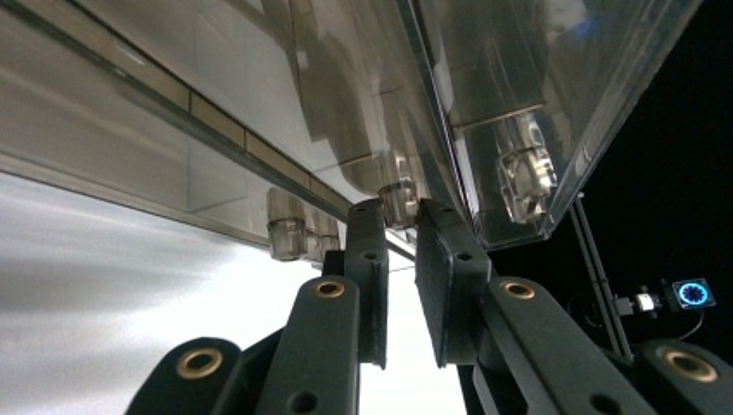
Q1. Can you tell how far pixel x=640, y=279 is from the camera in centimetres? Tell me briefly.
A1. Its depth is about 100.8 centimeters.

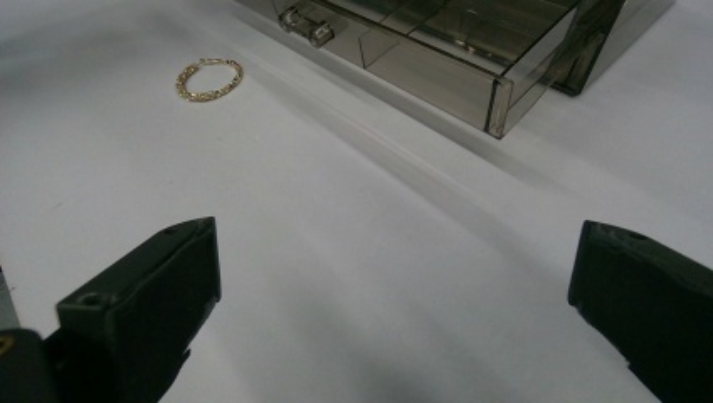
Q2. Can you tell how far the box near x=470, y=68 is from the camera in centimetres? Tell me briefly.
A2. Its depth is about 13.7 centimeters.

